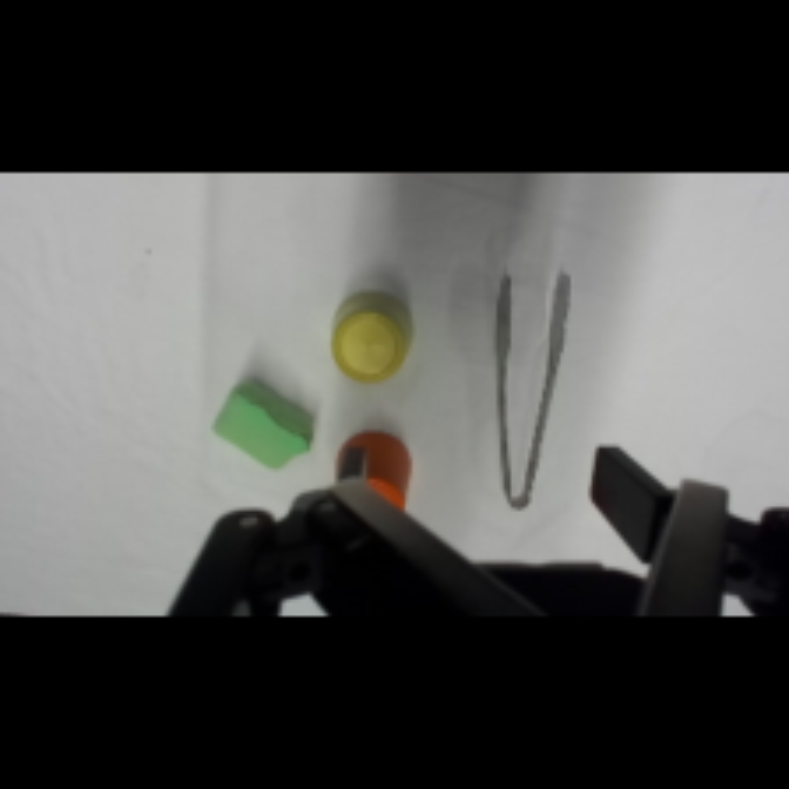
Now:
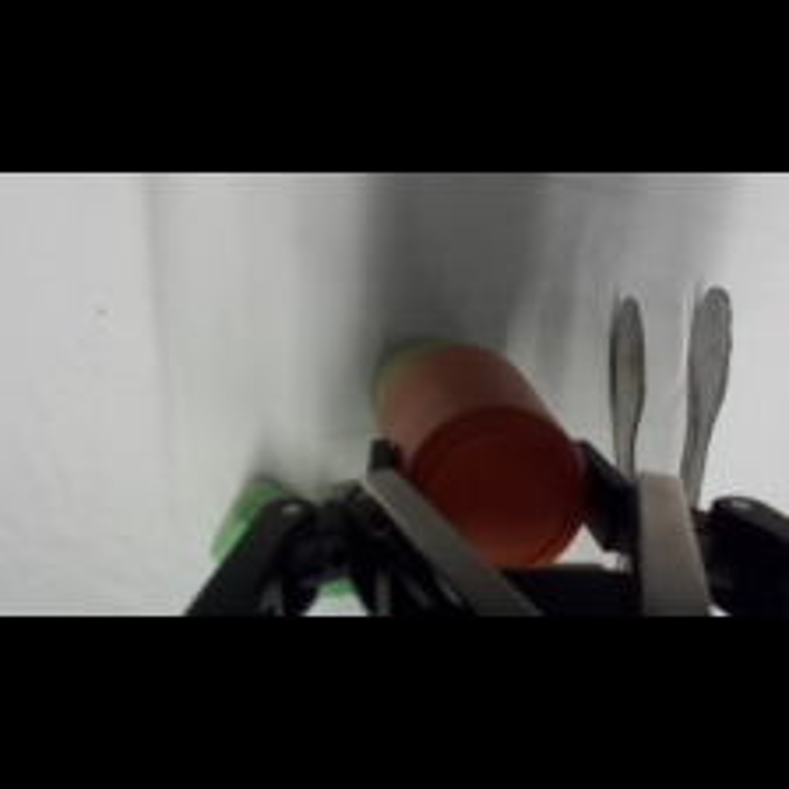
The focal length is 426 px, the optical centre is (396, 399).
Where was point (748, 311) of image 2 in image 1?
[591, 292]
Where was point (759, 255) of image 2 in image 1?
[600, 254]
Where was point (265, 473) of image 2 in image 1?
[255, 376]
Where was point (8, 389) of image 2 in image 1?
[78, 300]
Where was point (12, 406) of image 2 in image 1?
[80, 313]
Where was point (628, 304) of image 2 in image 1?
[506, 279]
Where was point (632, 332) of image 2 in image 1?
[507, 298]
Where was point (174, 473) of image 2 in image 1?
[191, 371]
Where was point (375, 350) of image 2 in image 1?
[337, 296]
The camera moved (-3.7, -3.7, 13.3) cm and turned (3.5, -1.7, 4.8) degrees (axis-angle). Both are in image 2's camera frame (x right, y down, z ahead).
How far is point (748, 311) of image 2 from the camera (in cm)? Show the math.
Match in image 1: (591, 292)
Lens distortion: small
Without the rotation = (591, 292) rotated by (-3.5, 1.7, -4.8) degrees = (595, 302)
Disparity in x = 595 - 748 = -153 px
Pixels from centre = 595 - 396 = 199 px
Depth = (focal length * move right - pixels from centre * move ahead) / disparity = (426 * (-3.7) - 199 * 13.3) / (-153) = (-1576.2 - 2646.7) / (-153) = -4222.9 / (-153) = 27.6 cm
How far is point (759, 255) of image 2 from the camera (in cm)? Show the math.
Match in image 1: (600, 254)
Lens distortion: small
Without the rotation = (600, 254) rotated by (-3.5, 1.7, -4.8) degrees = (600, 264)
Disparity in x = 600 - 759 = -159 px
Pixels from centre = 600 - 396 = 204 px
Depth = (focal length * move right - pixels from centre * move ahead) / disparity = (426 * (-3.7) - 204 * 13.3) / (-159) = (-1576.2 - 2713.2) / (-159) = -4289.4 / (-159) = 27.0 cm
